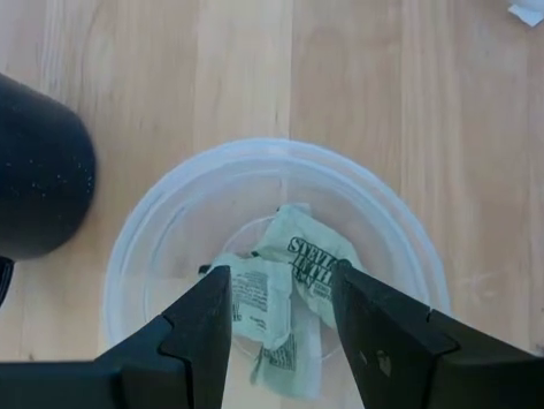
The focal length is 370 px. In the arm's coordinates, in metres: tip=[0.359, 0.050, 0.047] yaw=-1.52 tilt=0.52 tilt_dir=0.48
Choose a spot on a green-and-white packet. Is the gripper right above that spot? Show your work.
Green-and-white packet: at (301, 243)
Going straight down, the gripper lands at: (294, 271)
Offset right in the picture ~ 0.003 m
Offset up in the picture ~ 0.011 m
Picture right, in the arm's axes = (cos(yaw), sin(yaw)) = (cos(-1.52), sin(-1.52)) = (0.051, -0.999)
Picture up, in the arm's axes = (-sin(yaw), cos(yaw)) = (0.999, 0.051)
Move = offset right * picture right + offset up * picture up = 0.003 * (0.051, -0.999) + 0.011 * (0.999, 0.051) = (0.011, -0.002) m
Goal = tip + move = (0.359, 0.050) + (0.011, -0.002) = (0.370, 0.048) m
Length of the move = sqrt(0.011**2 + (-0.002)**2) = 0.011 m
Lined up (within 0.02 m)? 0.011 < 0.02, so yes
